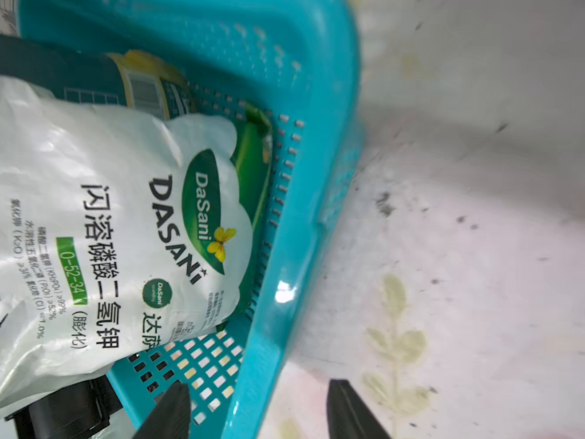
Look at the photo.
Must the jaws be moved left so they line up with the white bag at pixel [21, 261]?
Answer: yep
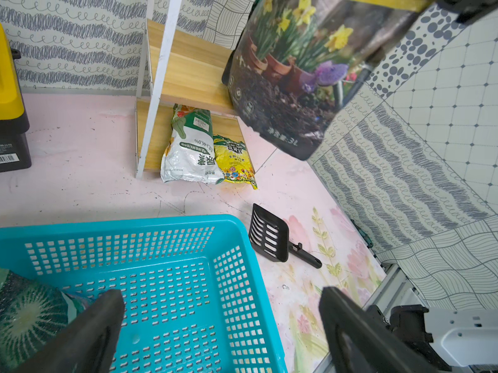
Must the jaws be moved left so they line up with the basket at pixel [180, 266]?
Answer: yep
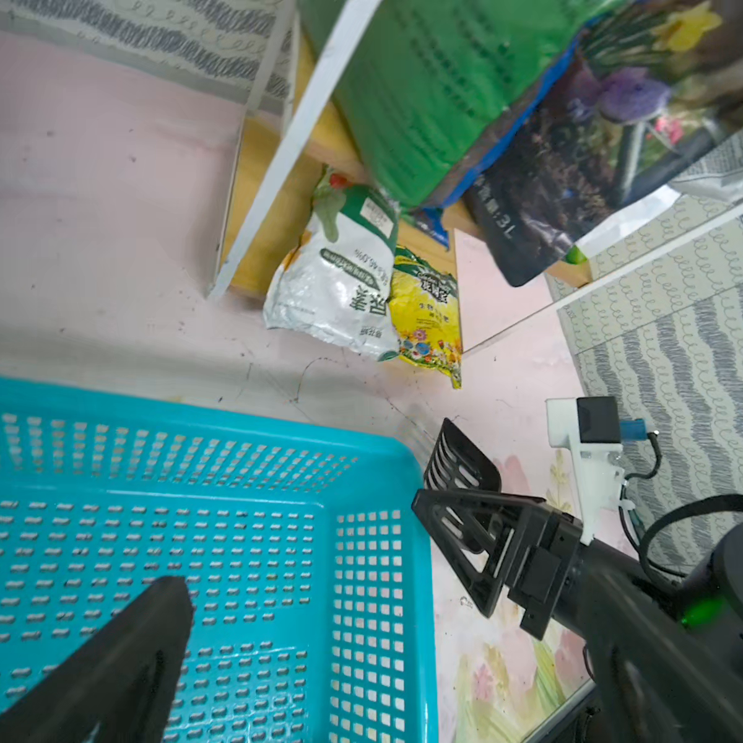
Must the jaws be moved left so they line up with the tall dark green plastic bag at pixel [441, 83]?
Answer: nope
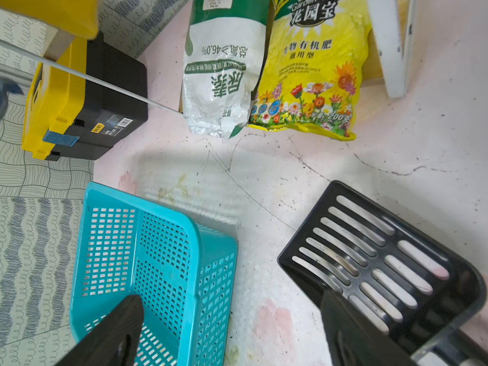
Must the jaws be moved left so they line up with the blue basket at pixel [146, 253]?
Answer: yep
